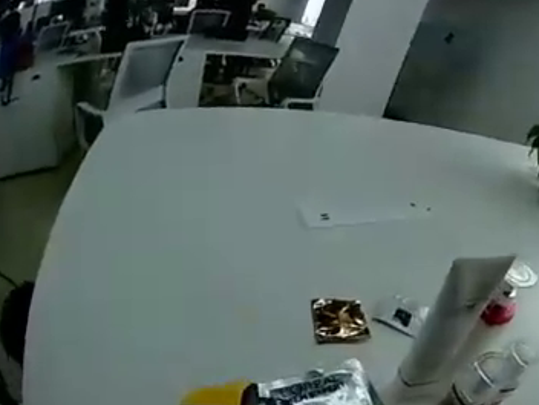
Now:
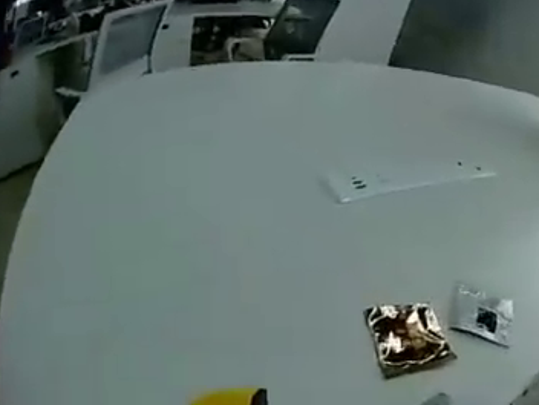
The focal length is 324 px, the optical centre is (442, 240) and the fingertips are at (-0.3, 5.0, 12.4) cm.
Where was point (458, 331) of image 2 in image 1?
[379, 321]
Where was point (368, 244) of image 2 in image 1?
[324, 259]
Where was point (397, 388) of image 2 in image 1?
[324, 351]
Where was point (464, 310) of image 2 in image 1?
[386, 308]
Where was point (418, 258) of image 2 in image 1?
[360, 271]
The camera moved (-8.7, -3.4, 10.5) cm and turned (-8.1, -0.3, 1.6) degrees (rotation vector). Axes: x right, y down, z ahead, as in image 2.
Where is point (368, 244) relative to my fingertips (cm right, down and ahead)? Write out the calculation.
In image 1: (324, 259)
Lens distortion: too large to triangulate
Depth by eye ≈ 31.8 cm
Right of the camera = (x - centre x) × depth / focal length = (368 - 442) × 31.8 / 324 = -7.3 cm
Down from the camera = (y - centre y) × depth / focal length = (244 - 240) × 31.8 / 324 = 0.4 cm
From the fingertips = (right, down, depth) - fingertips = (-7.3, 0.4, 31.8) - (-0.3, 5.0, 12.4) = (-7.0, -4.6, 19.4) cm
If I closed now, would that point be between the fingertips? no
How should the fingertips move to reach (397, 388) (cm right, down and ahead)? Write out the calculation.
In image 1: (324, 351)
Lens distortion: noticeable, but triangulation still works here
Corrected for the turn = (324, 351) rotated by (8.1, 0.3, -1.6) degrees = (333, 305)
Shift in y = 305 - 388 = -83 px
Pixels from centre = 305 - 240 = 65 px
Depth = (focal length × move down - pixels from centre × move ahead) / shift = (324 × (-3.4) - 65 × 10.5) / (-83) = (-1101.6 - 682.5) / (-83) = -1784.1 / (-83) = 21.5 cm
Right of the camera ≈ -3.3 cm
Down from the camera ≈ 10.6 cm
From the fingertips = (right, down, depth) - fingertips = (-3.3, 10.6, 21.5) - (-0.3, 5.0, 12.4) = (-3.0, 5.6, 9.1) cm
If I closed now, would that point be between the fingertips? no
